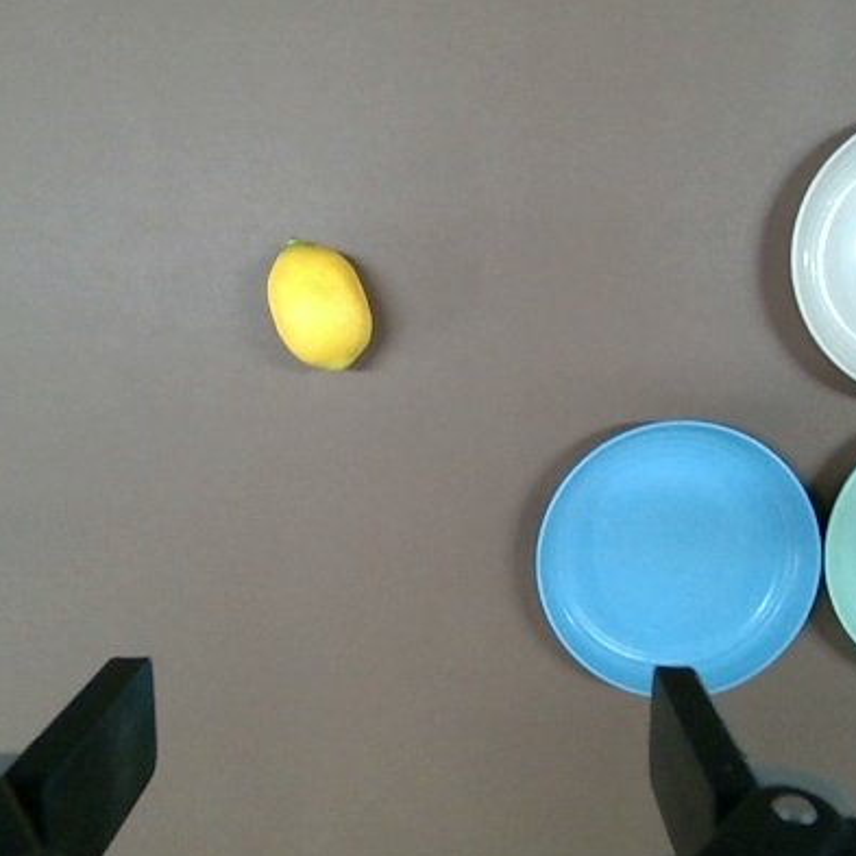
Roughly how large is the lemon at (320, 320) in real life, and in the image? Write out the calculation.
True size ≈ 7.8 cm
Edge pixels: (320, 247), (320, 367)
Apparent size = 367 − 247 = 120 px
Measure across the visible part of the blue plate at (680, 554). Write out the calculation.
True size ≈ 19.5 cm
Edge pixels: (539, 557), (820, 557)
Apparent size = 820 − 539 = 281 px
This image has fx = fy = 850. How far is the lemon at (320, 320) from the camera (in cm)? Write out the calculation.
Depth = focal length × true size / apparent size = 850 × 7.8 / 120 = 55.2 cm
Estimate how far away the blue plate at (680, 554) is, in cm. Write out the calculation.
Depth = focal length × true size / apparent size = 850 × 19.5 / 281 = 59.0 cm
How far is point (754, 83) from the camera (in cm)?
57.5
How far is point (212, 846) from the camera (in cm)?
63.3
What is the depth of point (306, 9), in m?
0.574
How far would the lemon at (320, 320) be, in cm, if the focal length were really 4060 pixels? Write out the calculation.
Depth = focal length × true size / apparent size = 4060 × 7.8 / 120 = 263.9 cm
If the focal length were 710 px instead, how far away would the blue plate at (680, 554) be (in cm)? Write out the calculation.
Depth = focal length × true size / apparent size = 710 × 19.5 / 281 = 49.3 cm
